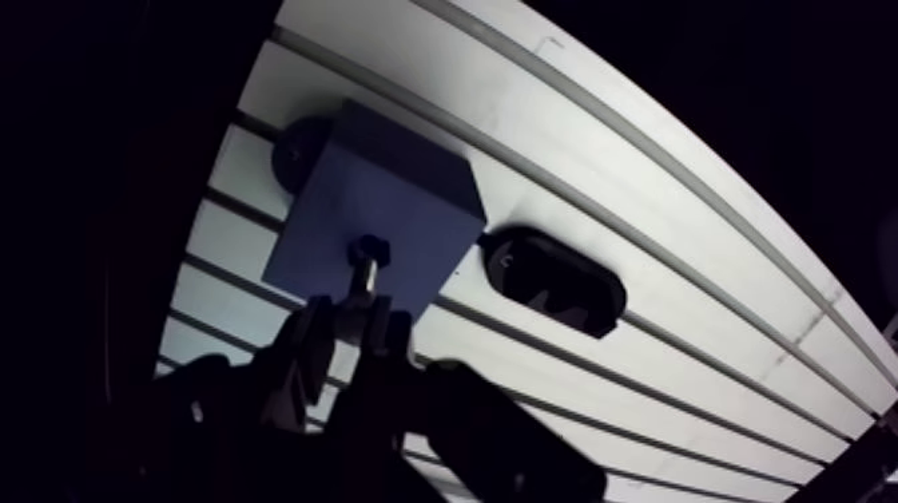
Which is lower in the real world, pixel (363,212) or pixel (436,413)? Pixel (363,212)
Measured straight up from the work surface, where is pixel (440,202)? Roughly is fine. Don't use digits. Seven centimetres
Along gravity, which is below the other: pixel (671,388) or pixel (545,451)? Pixel (671,388)
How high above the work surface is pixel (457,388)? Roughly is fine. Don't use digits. Seventeen centimetres
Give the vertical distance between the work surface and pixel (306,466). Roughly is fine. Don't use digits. Twenty centimetres
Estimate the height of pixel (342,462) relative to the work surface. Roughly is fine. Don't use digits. Twenty centimetres
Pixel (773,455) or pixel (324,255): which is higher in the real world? Pixel (324,255)
